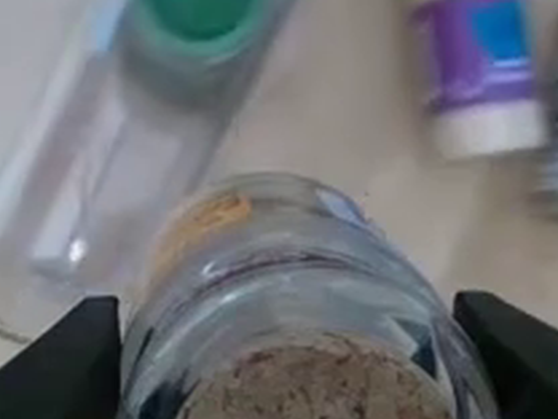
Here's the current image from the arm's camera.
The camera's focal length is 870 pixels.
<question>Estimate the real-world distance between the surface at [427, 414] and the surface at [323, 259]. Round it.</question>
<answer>1 inch</answer>
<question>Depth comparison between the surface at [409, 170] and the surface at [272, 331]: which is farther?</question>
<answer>the surface at [409, 170]</answer>
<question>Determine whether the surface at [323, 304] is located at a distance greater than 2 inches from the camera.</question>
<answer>yes</answer>
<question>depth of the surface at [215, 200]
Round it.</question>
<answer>5 inches</answer>
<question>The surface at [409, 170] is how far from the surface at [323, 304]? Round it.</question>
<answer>13 inches</answer>
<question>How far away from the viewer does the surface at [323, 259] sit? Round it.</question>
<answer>4 inches</answer>
